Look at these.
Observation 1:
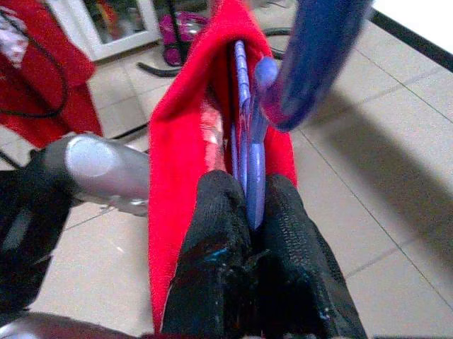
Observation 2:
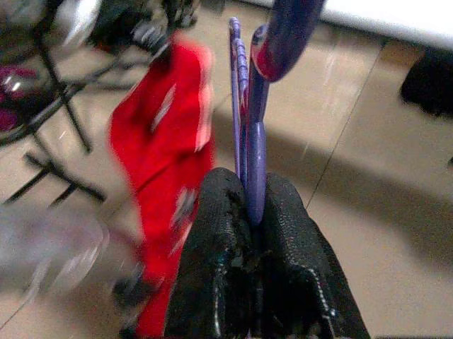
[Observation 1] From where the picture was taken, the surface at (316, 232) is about 6.8 cm away.
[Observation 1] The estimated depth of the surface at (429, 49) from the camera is 31.0 cm.
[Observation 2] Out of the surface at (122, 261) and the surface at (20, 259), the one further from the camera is the surface at (122, 261).
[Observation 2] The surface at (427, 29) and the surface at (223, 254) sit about 37.0 cm from each other.
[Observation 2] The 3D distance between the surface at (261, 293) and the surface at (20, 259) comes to 35.9 cm.
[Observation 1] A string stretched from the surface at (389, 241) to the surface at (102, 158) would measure 89.1 cm.
